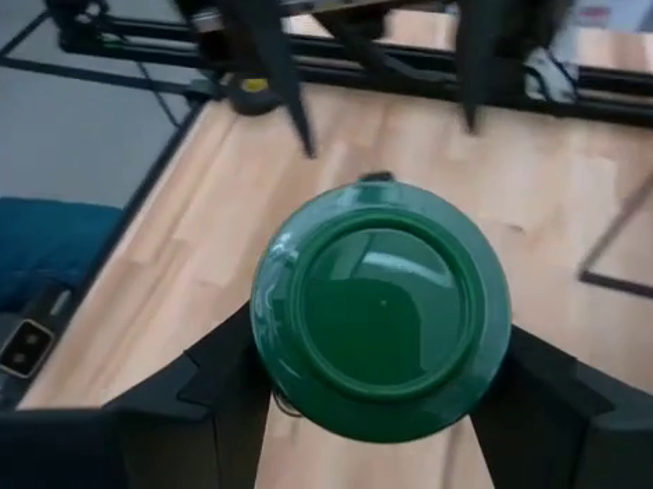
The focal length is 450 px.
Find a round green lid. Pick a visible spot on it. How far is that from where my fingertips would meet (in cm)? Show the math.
Where the fingertips would meet: at (367, 319), depth ≈ 10.9 cm
Round green lid: at (381, 309), depth ≈ 7.6 cm
Ahead = object depth - fingertip depth = 7.6 - 10.9 = -3.3 cm
Right of the fingertips ≈ -0.1 cm
Down from the fingertips ≈ -0.7 cm
Total distance = √(ahead² + right² + down²) = √((-3.3)² + (-0.1)² + (-0.7)²) = 3.4 cm
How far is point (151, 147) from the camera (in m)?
1.798
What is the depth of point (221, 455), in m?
0.063
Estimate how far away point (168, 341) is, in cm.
41.8
